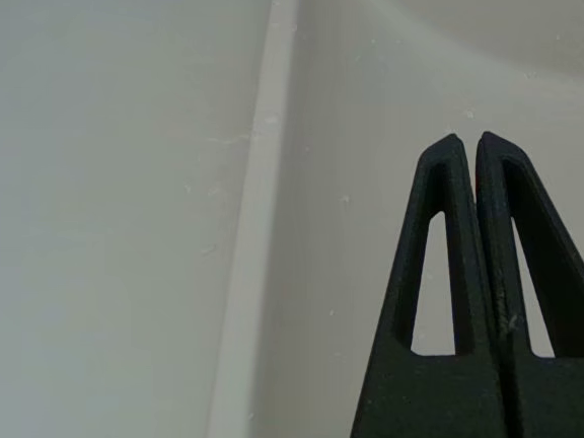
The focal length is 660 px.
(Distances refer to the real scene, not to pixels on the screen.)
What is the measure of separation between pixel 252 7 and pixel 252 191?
20.4 cm

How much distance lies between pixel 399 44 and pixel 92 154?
200mm

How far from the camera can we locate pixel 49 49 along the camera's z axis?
444 mm

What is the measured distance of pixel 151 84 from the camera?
1.364 feet

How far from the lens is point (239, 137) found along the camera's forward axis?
384mm

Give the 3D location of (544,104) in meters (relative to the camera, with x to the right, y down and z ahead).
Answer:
(0.175, -0.079, 0.434)

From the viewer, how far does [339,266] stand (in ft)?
1.086

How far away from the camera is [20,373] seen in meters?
0.333

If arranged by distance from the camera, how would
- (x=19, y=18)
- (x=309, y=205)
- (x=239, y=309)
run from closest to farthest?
(x=239, y=309), (x=309, y=205), (x=19, y=18)

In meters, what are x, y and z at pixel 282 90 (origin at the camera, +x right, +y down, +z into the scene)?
(-0.004, -0.059, 0.308)

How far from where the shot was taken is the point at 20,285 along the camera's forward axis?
1.176 feet

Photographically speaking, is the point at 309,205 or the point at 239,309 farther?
the point at 309,205

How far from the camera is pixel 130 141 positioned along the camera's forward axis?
1.298 ft

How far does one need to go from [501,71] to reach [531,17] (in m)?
0.042

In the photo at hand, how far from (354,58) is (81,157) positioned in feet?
0.547

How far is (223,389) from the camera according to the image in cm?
24.1

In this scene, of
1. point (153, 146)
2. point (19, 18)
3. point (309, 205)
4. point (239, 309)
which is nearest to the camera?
point (239, 309)

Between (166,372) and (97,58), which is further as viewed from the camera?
(97,58)

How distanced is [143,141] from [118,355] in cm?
12.6

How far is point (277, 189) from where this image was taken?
0.280 metres

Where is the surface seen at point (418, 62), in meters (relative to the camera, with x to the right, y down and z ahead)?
(0.085, -0.105, 0.433)

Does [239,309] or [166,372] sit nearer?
[239,309]
